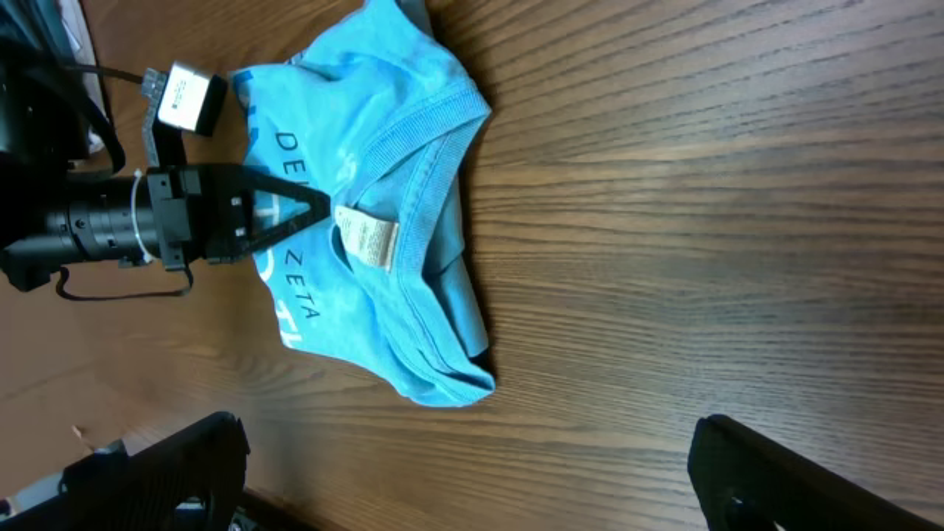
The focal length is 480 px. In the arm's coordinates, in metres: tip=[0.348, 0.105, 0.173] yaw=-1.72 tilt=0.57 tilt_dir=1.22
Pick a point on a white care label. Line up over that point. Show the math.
White care label: pixel (369, 235)
Spot straight below the gripper: (662, 237)
Gap right in the picture ≈ -0.153 m
Gap up in the picture ≈ -0.011 m
Picture right, in the arm's axes = (cos(yaw), sin(yaw)) = (cos(-1.72), sin(-1.72)) = (-0.149, -0.989)
Picture up, in the arm's axes = (-sin(yaw), cos(yaw)) = (0.989, -0.149)
Move = gap right × picture right + gap up × picture up = -0.153 × (-0.149, -0.989) + (-0.011) × (0.989, -0.149) = (0.012, 0.153) m
Target = tip + move = (0.348, 0.105) + (0.012, 0.153) = (0.360, 0.258) m
Distance to move = √(0.012² + 0.153²) = 0.153 m
Lined up before moving (within 0.02 m)? 0.153 ≥ 0.02, so no
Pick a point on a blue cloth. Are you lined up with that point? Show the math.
Blue cloth: pixel (365, 112)
Spot straight below the gripper: (662, 237)
Gap right in the picture ≈ -0.162 m
Gap up in the picture ≈ 0.059 m
Picture right, in the arm's axes = (cos(yaw), sin(yaw)) = (cos(-1.72), sin(-1.72)) = (-0.149, -0.989)
Picture up, in the arm's axes = (-sin(yaw), cos(yaw)) = (0.989, -0.149)
Move = gap right × picture right + gap up × picture up = -0.162 × (-0.149, -0.989) + 0.059 × (0.989, -0.149) = (0.082, 0.151) m
Target = tip + move = (0.348, 0.105) + (0.082, 0.151) = (0.430, 0.256) m
Distance to move = √(0.082² + 0.151²) = 0.172 m
Lined up (within 0.02 m)? 0.172 ≥ 0.02, so no
